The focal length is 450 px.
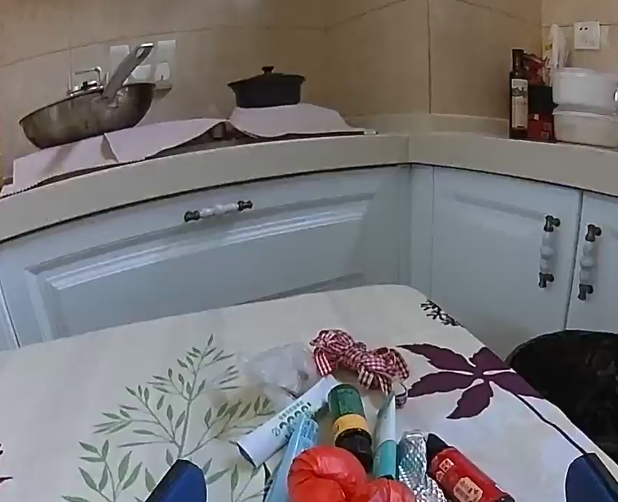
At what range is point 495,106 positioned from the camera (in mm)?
1072

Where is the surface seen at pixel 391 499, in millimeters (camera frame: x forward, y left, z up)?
(160, -32, -101)

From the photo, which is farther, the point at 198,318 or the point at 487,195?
the point at 487,195

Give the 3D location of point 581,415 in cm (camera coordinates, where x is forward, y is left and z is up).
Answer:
(50.9, -38.0, -22.0)

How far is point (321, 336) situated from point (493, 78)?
992 mm

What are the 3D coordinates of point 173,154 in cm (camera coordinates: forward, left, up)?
(73.5, 23.4, 17.0)

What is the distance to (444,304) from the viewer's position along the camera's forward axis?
89.5cm

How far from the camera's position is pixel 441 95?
99.1cm

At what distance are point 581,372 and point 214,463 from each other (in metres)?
0.506

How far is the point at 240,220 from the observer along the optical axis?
778 mm

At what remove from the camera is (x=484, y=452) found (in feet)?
0.794

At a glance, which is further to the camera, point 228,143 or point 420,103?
point 420,103

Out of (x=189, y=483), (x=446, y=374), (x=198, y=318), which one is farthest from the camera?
(x=198, y=318)

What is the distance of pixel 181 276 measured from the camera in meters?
0.747

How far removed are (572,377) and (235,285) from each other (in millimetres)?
576

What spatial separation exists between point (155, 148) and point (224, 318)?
38.5cm

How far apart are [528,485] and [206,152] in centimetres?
65.1

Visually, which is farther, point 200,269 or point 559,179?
point 200,269

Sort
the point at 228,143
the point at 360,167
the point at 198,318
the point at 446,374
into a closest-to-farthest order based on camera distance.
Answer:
1. the point at 446,374
2. the point at 198,318
3. the point at 228,143
4. the point at 360,167

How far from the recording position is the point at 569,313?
0.620 meters

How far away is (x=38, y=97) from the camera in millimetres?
1005

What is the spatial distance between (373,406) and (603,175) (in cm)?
46.5

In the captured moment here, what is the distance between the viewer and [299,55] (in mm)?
1328
